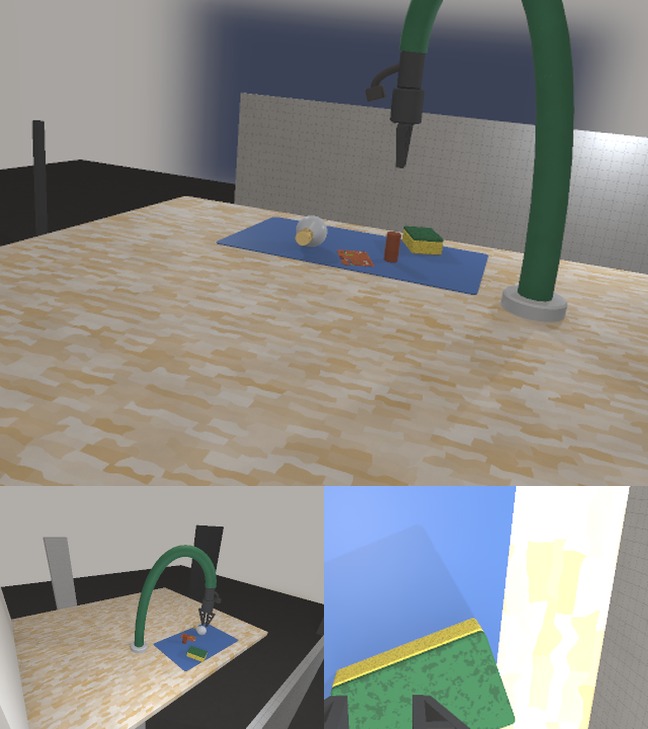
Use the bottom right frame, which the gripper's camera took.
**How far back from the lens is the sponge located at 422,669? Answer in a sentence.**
I'd say 246 mm.

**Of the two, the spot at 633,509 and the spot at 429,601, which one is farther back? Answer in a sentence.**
The spot at 633,509 is further.

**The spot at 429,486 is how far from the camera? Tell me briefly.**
Around 255 mm.

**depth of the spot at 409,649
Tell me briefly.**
Roughly 260 mm from the viewpoint.

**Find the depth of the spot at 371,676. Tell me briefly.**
242 mm or so.

